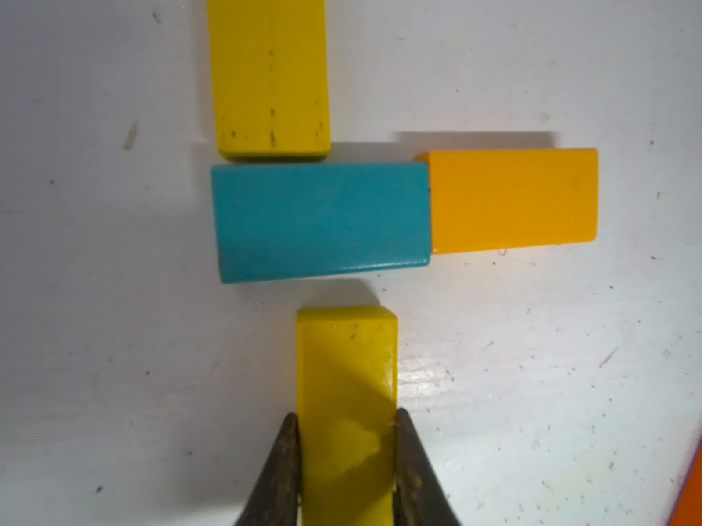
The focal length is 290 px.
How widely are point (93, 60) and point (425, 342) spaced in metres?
0.127

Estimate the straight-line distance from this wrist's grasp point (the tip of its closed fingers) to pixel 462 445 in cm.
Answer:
5.1

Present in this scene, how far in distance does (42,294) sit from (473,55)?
0.147m

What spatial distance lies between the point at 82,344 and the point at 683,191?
0.221 m

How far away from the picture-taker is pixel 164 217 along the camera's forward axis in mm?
83

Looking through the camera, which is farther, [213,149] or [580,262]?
[580,262]

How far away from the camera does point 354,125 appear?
9.3 cm

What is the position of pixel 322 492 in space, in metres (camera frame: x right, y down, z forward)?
(-0.008, 0.061, 0.084)

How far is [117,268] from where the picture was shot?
8.2cm

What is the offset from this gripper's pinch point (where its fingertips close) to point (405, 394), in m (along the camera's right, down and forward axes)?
(0.023, -0.005, 0.011)

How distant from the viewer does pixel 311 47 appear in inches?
2.97

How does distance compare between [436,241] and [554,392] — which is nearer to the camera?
[436,241]

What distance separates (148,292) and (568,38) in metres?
0.160

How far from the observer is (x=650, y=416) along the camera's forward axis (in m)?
0.133

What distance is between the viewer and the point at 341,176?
80 millimetres

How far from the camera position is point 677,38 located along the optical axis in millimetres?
117

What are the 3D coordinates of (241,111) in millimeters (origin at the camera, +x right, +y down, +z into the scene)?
(-28, -36, 74)

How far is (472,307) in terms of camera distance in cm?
10.8

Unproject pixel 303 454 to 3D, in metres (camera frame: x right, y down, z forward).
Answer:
(-0.013, 0.050, 0.083)

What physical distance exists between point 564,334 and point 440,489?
0.272 ft

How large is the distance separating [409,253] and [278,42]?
0.206 ft

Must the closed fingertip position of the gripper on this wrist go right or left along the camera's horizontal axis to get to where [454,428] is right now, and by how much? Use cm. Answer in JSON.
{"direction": "right", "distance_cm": 4.2}

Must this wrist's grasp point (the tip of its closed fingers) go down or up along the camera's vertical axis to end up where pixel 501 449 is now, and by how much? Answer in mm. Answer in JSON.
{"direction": "down", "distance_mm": 18}

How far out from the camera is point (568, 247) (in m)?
0.114

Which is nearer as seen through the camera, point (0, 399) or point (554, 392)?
point (0, 399)
